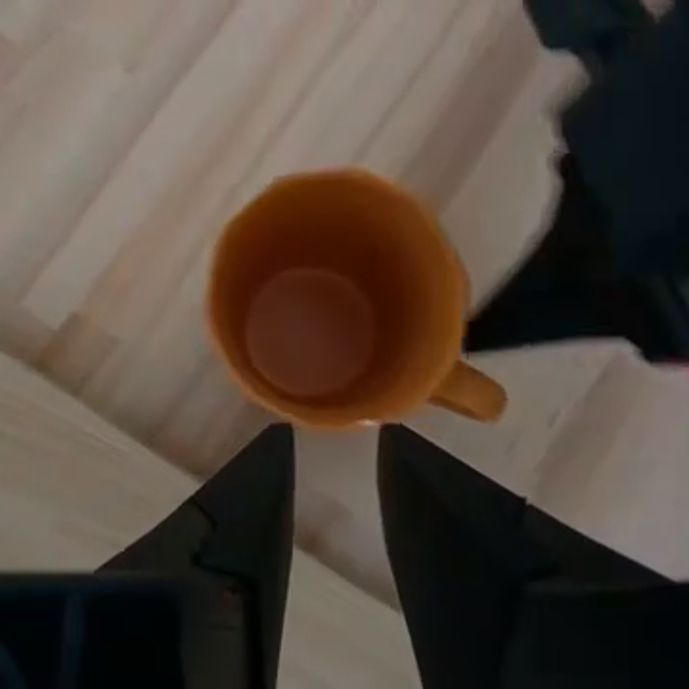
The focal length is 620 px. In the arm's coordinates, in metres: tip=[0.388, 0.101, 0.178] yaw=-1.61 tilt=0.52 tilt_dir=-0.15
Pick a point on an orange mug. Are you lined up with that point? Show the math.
Orange mug: pixel (339, 284)
Going straight down, the gripper lands at: (279, 457)
Offset right in the image ≈ 0.028 m
Offset up in the image ≈ 0.081 m
Image right, in the arm's axes = (cos(yaw), sin(yaw)) = (cos(-1.61), sin(-1.61)) = (-0.039, -0.999)
Image up, in the arm's axes = (-sin(yaw), cos(yaw)) = (0.999, -0.039)
Move = offset right × image right + offset up × image up = 0.028 × (-0.039, -0.999) + 0.081 × (0.999, -0.039) = (0.080, -0.031) m
Target = tip + move = (0.388, 0.101) + (0.080, -0.031) = (0.468, 0.070) m
Distance to move = √(0.080² + (-0.031)²) = 0.086 m
Lined up (within 0.02 m)? 0.086 ≥ 0.02, so no
